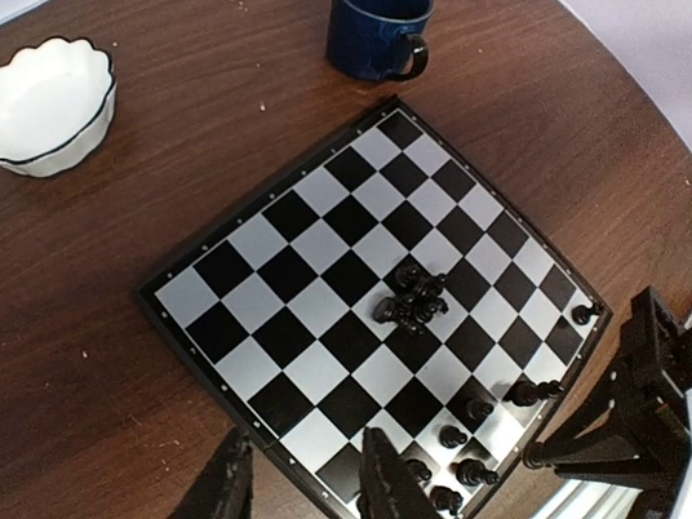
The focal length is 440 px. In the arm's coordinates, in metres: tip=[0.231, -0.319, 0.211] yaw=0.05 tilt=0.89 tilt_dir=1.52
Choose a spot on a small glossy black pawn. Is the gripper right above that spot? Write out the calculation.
Small glossy black pawn: at (451, 438)
Where the gripper would land: (273, 431)
Error right in the image ~ 0.119 m
Error up in the image ~ -0.010 m
Image right, in the arm's axes = (cos(yaw), sin(yaw)) = (cos(0.05), sin(0.05)) = (0.999, 0.050)
Image up, in the arm's axes = (-sin(yaw), cos(yaw)) = (-0.050, 0.999)
Move = error right * image right + error up * image up = 0.119 * (0.999, 0.050) + (-0.010) * (-0.050, 0.999) = (0.119, -0.004) m
New position = tip + move = (0.231, -0.319) + (0.119, -0.004) = (0.350, -0.323) m
Distance to move = sqrt(0.119**2 + (-0.004)**2) = 0.119 m
Lined up (within 0.02 m)? 0.119 >= 0.02, so no
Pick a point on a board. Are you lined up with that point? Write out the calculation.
Board: at (264, 305)
Where the gripper would land: (273, 431)
Error right in the image ~ -0.009 m
Error up in the image ~ 0.084 m
Image right, in the arm's axes = (cos(yaw), sin(yaw)) = (cos(0.05), sin(0.05)) = (0.999, 0.050)
Image up, in the arm's axes = (-sin(yaw), cos(yaw)) = (-0.050, 0.999)
Move = error right * image right + error up * image up = -0.009 * (0.999, 0.050) + 0.084 * (-0.050, 0.999) = (-0.013, 0.083) m
New position = tip + move = (0.231, -0.319) + (-0.013, 0.083) = (0.218, -0.236) m
Distance to move = sqrt((-0.013)**2 + 0.083**2) = 0.084 m
Lined up (within 0.02 m)? 0.084 >= 0.02, so no
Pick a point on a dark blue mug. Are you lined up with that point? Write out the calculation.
Dark blue mug: at (382, 5)
Where the gripper would land: (273, 431)
Error right in the image ~ 0.092 m
Error up in the image ~ 0.376 m
Image right, in the arm's axes = (cos(yaw), sin(yaw)) = (cos(0.05), sin(0.05)) = (0.999, 0.050)
Image up, in the arm's axes = (-sin(yaw), cos(yaw)) = (-0.050, 0.999)
Move = error right * image right + error up * image up = 0.092 * (0.999, 0.050) + 0.376 * (-0.050, 0.999) = (0.073, 0.380) m
New position = tip + move = (0.231, -0.319) + (0.073, 0.380) = (0.304, 0.061) m
Distance to move = sqrt(0.073**2 + 0.380**2) = 0.387 m
Lined up (within 0.02 m)? 0.387 >= 0.02, so no
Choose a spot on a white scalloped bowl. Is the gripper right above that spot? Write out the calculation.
White scalloped bowl: at (43, 112)
Where the gripper would land: (273, 431)
Error right in the image ~ -0.225 m
Error up in the image ~ 0.249 m
Image right, in the arm's axes = (cos(yaw), sin(yaw)) = (cos(0.05), sin(0.05)) = (0.999, 0.050)
Image up, in the arm's axes = (-sin(yaw), cos(yaw)) = (-0.050, 0.999)
Move = error right * image right + error up * image up = -0.225 * (0.999, 0.050) + 0.249 * (-0.050, 0.999) = (-0.237, 0.238) m
New position = tip + move = (0.231, -0.319) + (-0.237, 0.238) = (-0.006, -0.081) m
Distance to move = sqrt((-0.237)**2 + 0.238**2) = 0.336 m
Lined up (within 0.02 m)? 0.336 >= 0.02, so no
